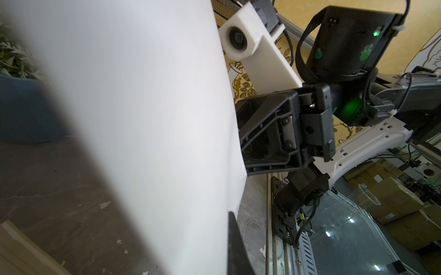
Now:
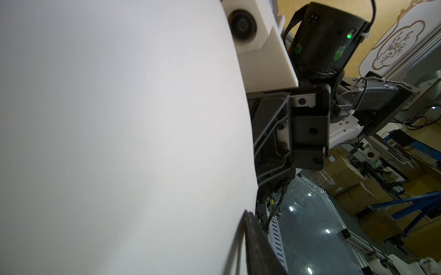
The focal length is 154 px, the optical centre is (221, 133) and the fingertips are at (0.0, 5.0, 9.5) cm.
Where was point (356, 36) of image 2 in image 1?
[386, 31]
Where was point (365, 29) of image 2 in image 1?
[398, 22]
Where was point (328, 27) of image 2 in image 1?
[349, 29]
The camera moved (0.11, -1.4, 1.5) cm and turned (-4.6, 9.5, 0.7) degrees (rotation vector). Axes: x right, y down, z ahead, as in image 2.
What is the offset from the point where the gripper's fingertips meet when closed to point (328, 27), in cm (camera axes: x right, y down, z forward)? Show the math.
In image 1: (349, 29)
Lens distortion: small, but non-square pixels can throw off triangulation
Depth ≈ 14.2 cm
Right of the camera ≈ 9.8 cm
Down from the camera ≈ -9.1 cm
From the fingertips = (right, down, depth) − fingertips = (9.8, -9.1, 14.2) − (0.0, 5.0, 9.5) = (9.8, -14.1, 4.7) cm
Would closing now pinch that exact spot? no
